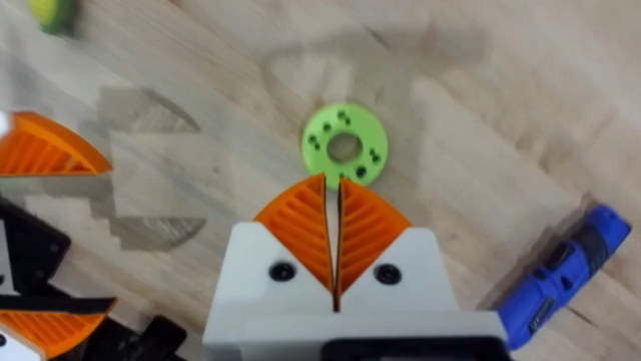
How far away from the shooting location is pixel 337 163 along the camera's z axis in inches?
15.01

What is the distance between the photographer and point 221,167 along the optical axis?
39.9 centimetres

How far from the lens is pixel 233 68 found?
0.368m

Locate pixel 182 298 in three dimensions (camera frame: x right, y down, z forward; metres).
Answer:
(-0.175, 0.152, 0.451)

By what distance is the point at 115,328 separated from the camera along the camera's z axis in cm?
45.4

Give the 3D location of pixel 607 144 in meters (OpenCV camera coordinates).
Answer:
(0.300, -0.032, 0.388)

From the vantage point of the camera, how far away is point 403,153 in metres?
0.393

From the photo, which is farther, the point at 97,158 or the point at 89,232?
the point at 89,232

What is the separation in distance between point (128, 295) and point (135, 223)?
0.329 feet

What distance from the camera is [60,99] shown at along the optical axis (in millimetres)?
379

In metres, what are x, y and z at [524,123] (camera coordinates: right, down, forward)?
(0.208, -0.054, 0.382)

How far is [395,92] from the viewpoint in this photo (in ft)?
1.226

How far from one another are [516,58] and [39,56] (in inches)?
18.73

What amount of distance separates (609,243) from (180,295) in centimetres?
48.5

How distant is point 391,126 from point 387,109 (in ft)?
0.061

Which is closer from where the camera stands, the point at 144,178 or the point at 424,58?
the point at 424,58

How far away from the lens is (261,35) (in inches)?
14.11

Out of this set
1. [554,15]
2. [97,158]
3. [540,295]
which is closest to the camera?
[97,158]

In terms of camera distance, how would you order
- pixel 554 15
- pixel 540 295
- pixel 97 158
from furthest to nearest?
1. pixel 540 295
2. pixel 554 15
3. pixel 97 158

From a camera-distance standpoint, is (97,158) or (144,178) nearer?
(97,158)

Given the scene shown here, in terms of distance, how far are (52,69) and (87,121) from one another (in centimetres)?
5.9

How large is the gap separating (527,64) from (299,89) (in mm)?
228

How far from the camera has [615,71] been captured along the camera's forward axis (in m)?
0.366
